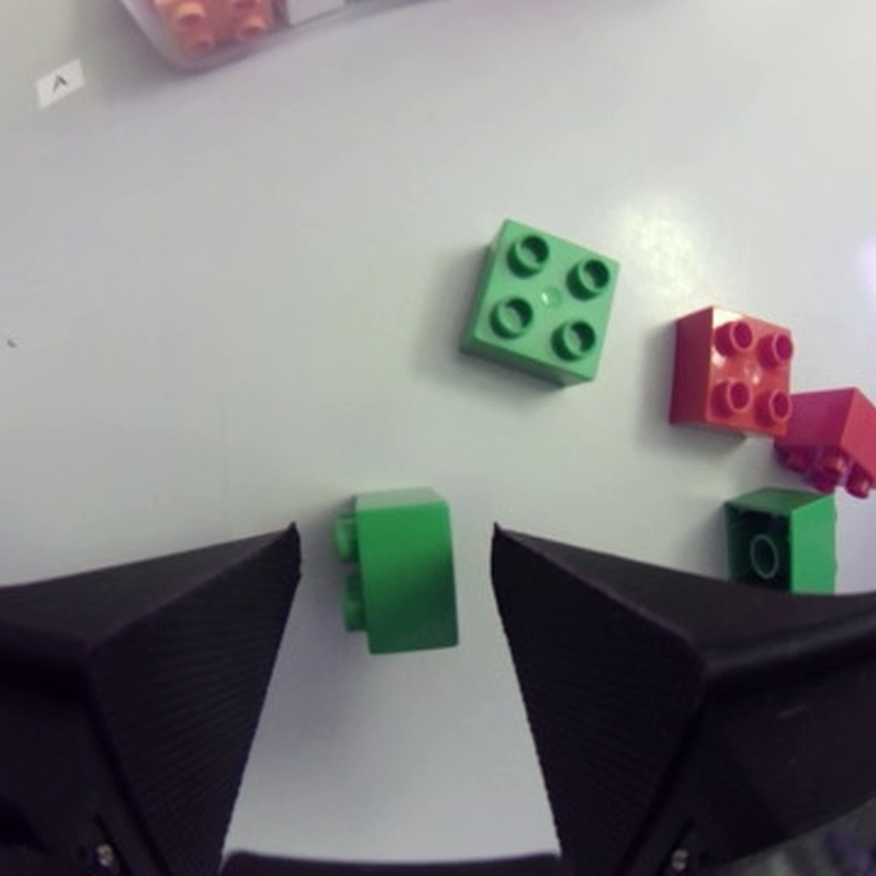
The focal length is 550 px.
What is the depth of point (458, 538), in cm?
13.9
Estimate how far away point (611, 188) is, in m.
0.148
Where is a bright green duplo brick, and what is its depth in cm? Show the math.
Position in the image: (392, 531)
Endpoints: (352, 575), (451, 565)
Span in the image = sqrt((451 - 352)^2 + (575 - 565)^2) = 100 px
True span ≈ 2.0 cm
Depth = focal length * true span / span in the image = 550 * 2.0 / 100 = 11.0 cm
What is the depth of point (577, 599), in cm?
6.7
